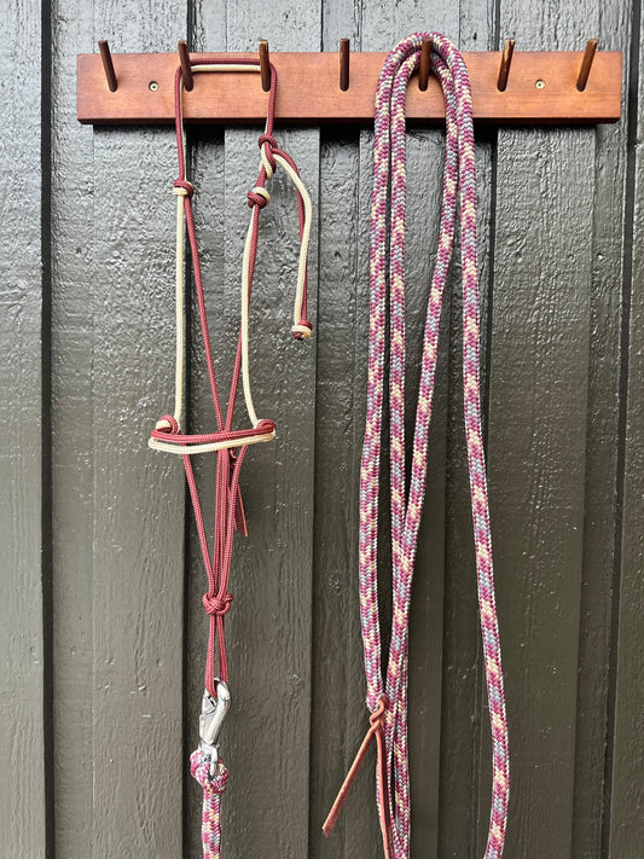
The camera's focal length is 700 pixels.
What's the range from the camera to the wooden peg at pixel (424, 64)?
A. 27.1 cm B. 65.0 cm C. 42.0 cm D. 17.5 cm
B
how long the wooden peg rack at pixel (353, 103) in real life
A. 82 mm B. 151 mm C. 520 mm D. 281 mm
C
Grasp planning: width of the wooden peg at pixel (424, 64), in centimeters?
0.9 cm
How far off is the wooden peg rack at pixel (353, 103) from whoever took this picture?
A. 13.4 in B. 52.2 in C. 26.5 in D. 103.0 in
C
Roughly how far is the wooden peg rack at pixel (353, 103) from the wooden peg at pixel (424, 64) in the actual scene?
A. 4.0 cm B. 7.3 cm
B
